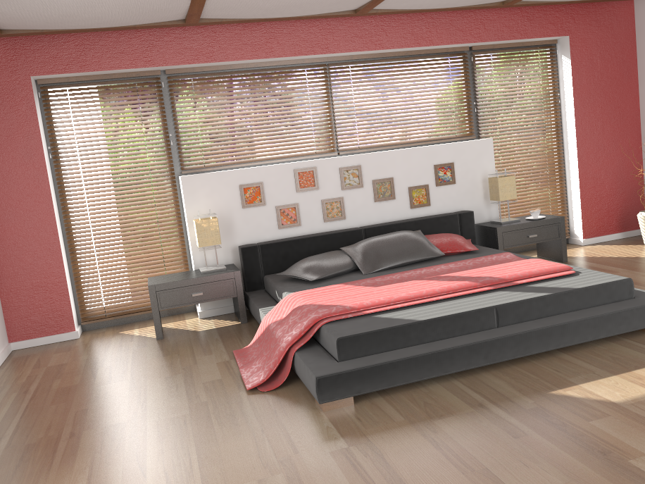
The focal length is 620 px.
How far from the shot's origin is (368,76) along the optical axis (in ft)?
18.9

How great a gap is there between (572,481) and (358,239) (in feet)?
11.0

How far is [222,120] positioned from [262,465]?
3572mm

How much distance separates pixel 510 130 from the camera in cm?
620

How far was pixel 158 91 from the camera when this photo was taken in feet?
17.3

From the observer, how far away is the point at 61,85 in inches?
200

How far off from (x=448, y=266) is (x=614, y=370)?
59.4 inches

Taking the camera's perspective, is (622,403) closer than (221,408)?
Yes

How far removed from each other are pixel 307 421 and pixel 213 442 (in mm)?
446

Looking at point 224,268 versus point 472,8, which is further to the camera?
point 472,8

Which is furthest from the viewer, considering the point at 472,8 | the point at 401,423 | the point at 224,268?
the point at 472,8

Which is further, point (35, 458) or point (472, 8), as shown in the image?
point (472, 8)

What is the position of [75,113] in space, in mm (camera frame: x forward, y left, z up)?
(5186, 2039, 1060)

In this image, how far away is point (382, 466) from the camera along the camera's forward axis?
97.6 inches

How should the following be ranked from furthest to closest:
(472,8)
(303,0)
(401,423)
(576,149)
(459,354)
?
1. (576,149)
2. (472,8)
3. (303,0)
4. (459,354)
5. (401,423)

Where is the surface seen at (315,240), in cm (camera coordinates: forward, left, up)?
(530, 6, 1)

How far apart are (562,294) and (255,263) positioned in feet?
8.32

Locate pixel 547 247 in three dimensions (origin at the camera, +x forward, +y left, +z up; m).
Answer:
(5.88, -2.13, -0.05)

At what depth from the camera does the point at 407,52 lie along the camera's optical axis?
5.81 metres

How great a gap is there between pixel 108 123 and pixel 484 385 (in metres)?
3.78

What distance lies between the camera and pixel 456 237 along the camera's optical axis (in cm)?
514

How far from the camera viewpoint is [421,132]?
5966 millimetres

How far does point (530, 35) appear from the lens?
5.96 m
